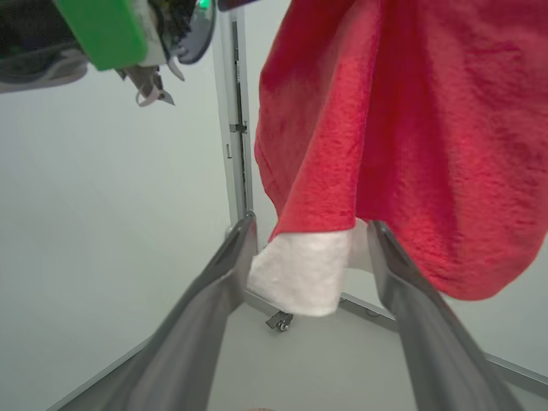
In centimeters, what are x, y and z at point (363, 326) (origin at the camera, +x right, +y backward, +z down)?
(25.0, -75.2, 33.7)

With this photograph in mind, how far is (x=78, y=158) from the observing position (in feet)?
1.521

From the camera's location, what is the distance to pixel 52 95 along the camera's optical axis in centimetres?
41.6

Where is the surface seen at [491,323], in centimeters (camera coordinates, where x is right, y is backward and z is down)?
(46.4, -54.4, 25.4)

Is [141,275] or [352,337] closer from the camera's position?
[141,275]

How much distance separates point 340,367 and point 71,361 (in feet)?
1.807

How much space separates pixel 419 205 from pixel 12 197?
0.519 m

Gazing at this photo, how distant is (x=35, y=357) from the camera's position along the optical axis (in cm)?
48.7

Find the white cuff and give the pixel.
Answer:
(302, 274)

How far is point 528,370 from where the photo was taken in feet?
1.715

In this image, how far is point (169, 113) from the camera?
1.850 feet

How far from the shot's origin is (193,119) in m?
0.607

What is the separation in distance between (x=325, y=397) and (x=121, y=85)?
2.367 ft

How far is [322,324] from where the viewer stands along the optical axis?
762mm

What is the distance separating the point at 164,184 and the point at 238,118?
282mm

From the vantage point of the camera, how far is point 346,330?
74.5cm

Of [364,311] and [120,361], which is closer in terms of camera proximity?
[120,361]

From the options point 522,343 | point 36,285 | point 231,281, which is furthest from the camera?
point 522,343
